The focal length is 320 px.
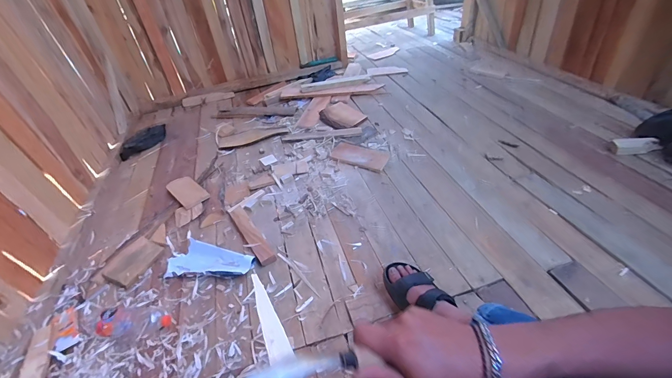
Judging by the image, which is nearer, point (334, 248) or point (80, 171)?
point (334, 248)

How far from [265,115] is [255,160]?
39.8cm

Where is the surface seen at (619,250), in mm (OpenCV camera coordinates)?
(763, 165, 869)

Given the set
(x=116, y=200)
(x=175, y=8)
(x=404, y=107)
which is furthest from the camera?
(x=175, y=8)

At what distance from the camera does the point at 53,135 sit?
1.17 meters

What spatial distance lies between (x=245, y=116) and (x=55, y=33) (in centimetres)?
85.0

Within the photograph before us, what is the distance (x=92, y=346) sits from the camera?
2.616ft

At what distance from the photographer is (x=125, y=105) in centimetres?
185.4

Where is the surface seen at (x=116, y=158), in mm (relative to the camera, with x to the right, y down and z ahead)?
(-1034, -145, 1523)

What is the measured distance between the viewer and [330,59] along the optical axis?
2.03 meters

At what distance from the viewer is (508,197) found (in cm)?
108.5

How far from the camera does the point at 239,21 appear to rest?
73.00 inches

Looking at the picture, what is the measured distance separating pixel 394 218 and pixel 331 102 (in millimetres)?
873

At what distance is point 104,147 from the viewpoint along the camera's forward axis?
4.920 ft

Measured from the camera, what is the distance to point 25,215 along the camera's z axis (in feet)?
3.12

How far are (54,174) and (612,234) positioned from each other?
1780 mm

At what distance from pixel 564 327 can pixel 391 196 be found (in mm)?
817

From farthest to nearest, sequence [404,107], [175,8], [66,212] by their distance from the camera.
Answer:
[175,8]
[404,107]
[66,212]

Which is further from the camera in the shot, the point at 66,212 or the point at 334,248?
the point at 66,212

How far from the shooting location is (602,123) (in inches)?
52.51

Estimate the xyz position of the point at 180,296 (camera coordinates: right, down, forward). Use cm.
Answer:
(-42.8, 29.6, 88.9)

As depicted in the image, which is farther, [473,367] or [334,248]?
[334,248]

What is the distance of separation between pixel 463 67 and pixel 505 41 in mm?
316
